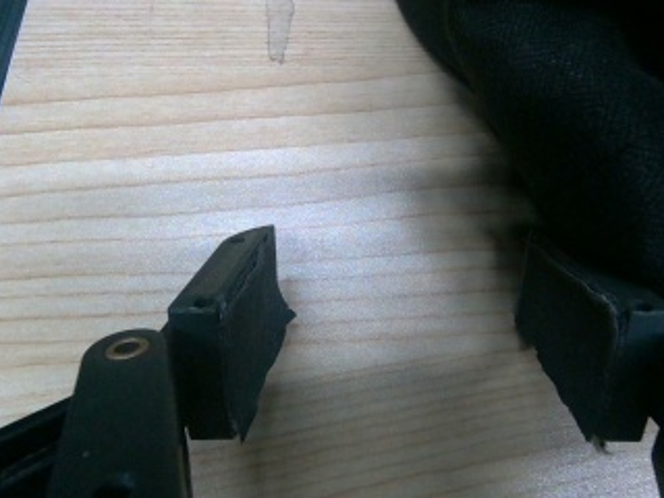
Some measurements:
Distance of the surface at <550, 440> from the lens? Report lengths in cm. Roughly 9.6 cm.
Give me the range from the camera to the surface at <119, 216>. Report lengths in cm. Around 12.0 cm.
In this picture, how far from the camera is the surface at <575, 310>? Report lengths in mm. Roughly 74 mm from the viewpoint.
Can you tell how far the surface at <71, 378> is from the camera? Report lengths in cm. Looks like 10.5 cm.
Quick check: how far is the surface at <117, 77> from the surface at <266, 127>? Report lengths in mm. Just about 49 mm.
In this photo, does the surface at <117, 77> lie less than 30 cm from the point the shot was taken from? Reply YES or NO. YES
